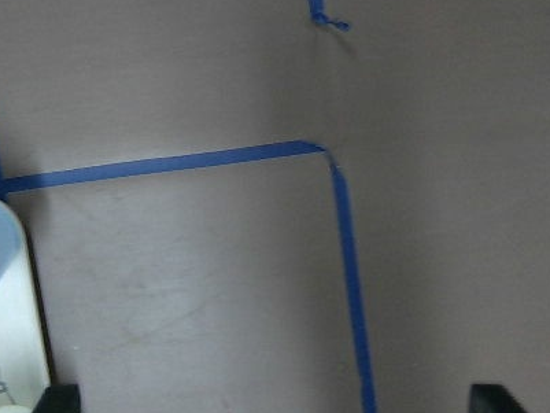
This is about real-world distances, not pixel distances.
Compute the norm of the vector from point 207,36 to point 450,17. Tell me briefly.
Roughly 16.7 cm in a straight line.
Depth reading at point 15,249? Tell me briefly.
The depth is 42.2 cm.
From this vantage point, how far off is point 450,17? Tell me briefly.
It's 43.7 cm away.
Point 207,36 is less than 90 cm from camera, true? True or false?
true
